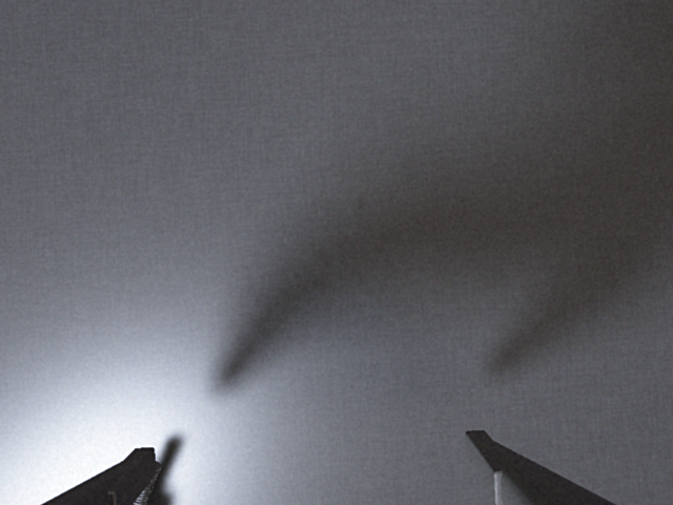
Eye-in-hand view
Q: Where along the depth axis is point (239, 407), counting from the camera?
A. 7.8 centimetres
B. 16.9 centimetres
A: B
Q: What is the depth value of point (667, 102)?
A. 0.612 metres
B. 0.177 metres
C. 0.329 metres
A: B
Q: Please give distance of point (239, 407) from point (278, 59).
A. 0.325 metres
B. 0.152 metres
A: B
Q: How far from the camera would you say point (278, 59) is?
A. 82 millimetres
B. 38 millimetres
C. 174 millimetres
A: C
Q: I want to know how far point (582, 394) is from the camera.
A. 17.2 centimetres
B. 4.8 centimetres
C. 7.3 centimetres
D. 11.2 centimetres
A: A
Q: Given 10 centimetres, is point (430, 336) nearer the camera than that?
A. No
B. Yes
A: A
